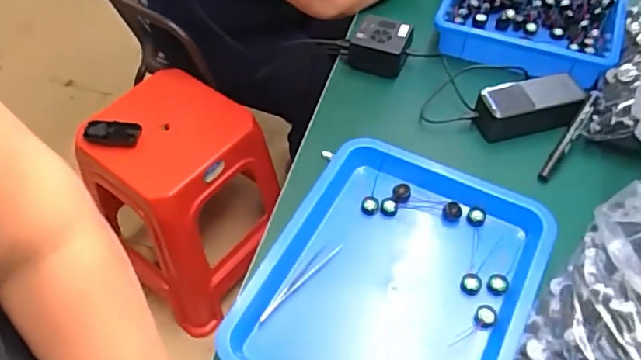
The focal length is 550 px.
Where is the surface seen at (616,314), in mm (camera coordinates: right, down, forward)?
(259, 118, 496)

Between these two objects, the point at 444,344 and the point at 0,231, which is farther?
the point at 444,344

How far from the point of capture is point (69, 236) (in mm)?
284

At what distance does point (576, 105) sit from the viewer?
0.718 meters

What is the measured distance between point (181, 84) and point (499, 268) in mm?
847

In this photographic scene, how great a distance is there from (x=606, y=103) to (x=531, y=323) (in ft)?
1.033

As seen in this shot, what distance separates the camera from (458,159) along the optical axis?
28.34 inches

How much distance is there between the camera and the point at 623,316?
494 millimetres

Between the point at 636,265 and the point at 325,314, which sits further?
the point at 325,314

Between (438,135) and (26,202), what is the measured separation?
0.566 metres

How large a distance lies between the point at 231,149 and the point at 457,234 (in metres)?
0.600

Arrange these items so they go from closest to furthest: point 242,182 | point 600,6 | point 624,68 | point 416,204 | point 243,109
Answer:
1. point 416,204
2. point 624,68
3. point 600,6
4. point 243,109
5. point 242,182

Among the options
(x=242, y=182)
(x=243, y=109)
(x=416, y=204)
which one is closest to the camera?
(x=416, y=204)

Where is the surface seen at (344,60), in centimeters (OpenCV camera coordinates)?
(3.6, -18.1, 83.9)

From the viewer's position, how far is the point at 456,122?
737 mm

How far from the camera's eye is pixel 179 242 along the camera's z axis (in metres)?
1.124

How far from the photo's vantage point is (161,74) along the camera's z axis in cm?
123.1

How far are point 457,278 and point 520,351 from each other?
9.8 cm

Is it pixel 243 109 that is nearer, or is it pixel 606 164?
pixel 606 164

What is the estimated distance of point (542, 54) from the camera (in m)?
0.792

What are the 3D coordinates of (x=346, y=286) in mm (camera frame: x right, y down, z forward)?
(28, 118, 605)

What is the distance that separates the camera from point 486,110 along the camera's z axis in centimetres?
71.9

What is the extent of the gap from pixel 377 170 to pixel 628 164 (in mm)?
306
